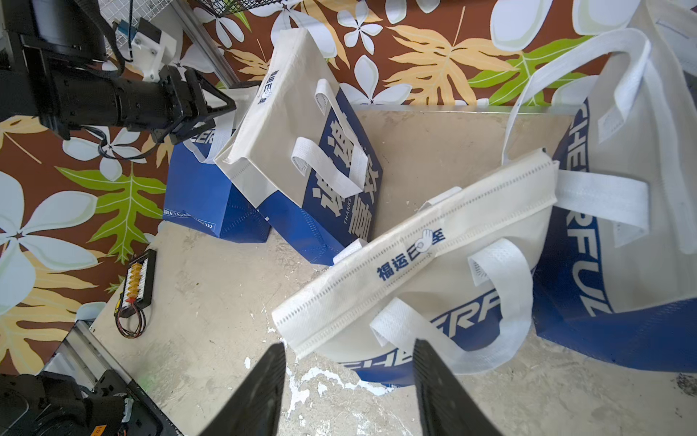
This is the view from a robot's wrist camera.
- When you look at this photo, can you tell me which of the two, the spot at pixel (534, 57) or the spot at pixel (144, 144), is positioned farther away from the camera that took it?
- the spot at pixel (144, 144)
- Say the depth of the spot at pixel (237, 307). Use centimetres. No need to be exact.
- 47 cm
- What is the depth value of the spot at pixel (618, 245)? Use centimetres. No need to be exact.
- 17 cm
- does the spot at pixel (61, 231) sit closer to the lens than the spot at pixel (276, 85) does
- no
- What's the spatial distance between the spot at pixel (61, 231) and the spot at pixel (144, 144)? Use centimetres. No need to be exact.
- 25 cm
- What depth does the camera see the spot at pixel (531, 124) at? Use centimetres. No need to be exact.
- 46 cm
